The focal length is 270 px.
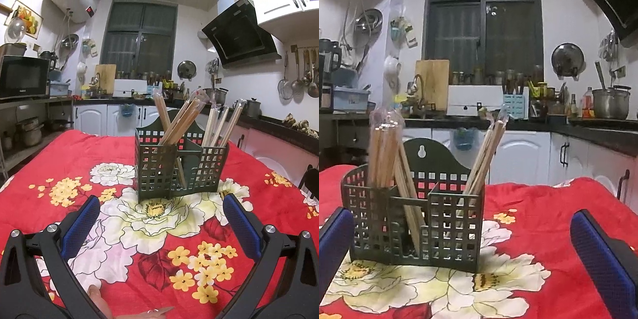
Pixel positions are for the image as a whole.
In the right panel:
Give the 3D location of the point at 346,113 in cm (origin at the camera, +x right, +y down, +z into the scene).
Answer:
(-81.1, -27.3, 149.5)

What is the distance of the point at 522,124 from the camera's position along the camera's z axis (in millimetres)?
1784

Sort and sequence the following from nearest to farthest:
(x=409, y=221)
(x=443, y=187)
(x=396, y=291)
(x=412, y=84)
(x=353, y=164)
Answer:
(x=396, y=291), (x=409, y=221), (x=443, y=187), (x=353, y=164), (x=412, y=84)

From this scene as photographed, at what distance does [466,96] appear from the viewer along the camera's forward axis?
7.719ft

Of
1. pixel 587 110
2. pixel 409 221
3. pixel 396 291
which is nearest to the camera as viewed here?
pixel 396 291

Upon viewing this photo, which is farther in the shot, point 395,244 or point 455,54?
point 455,54

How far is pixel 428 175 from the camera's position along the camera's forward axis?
37.0cm

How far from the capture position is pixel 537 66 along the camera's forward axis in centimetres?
227.4

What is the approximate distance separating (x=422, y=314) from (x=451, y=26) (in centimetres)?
267.7

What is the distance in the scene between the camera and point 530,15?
228.3 centimetres

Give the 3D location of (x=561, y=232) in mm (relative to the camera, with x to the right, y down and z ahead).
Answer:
(137, 122, 416)

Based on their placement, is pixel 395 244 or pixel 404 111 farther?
pixel 404 111

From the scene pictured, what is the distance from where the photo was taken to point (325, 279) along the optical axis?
0.077 m

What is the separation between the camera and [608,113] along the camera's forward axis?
1.339 meters

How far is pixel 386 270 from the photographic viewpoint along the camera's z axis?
290mm

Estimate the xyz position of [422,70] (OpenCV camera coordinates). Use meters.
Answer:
(-0.508, -0.812, 2.323)

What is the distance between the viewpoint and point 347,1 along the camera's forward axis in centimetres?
174.5

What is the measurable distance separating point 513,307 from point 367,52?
2337mm

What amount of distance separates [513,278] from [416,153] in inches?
8.31

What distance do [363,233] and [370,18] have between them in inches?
86.85

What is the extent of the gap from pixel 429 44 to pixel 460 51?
0.323 m

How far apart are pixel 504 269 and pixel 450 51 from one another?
8.143 feet

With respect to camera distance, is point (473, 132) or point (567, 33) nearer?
point (473, 132)
